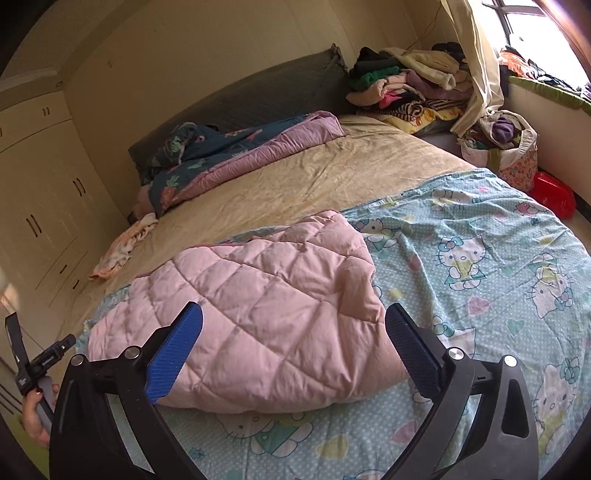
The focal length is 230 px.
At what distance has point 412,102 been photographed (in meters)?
1.097

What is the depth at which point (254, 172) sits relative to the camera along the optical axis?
1.113m

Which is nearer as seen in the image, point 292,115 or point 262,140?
point 262,140

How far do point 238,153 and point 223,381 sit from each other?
3.852 feet

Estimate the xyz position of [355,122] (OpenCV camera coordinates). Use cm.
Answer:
(37.8, -74.2, 122.4)

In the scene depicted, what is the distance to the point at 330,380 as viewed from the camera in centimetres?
16.6

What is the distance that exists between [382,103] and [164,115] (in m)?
1.976

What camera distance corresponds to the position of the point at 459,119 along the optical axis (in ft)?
3.345

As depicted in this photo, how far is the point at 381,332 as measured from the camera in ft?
0.581

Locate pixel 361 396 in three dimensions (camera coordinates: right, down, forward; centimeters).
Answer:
(6.2, 14.1, 16.6)

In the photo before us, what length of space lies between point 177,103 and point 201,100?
0.285 m

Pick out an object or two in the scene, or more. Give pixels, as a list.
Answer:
- red box [554, 196]

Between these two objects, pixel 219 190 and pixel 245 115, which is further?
pixel 245 115

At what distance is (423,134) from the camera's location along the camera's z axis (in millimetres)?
1177

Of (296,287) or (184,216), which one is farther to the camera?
(184,216)

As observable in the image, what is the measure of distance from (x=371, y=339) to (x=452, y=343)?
0.122m

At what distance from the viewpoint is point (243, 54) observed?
149.4cm

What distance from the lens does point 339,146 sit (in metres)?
0.944
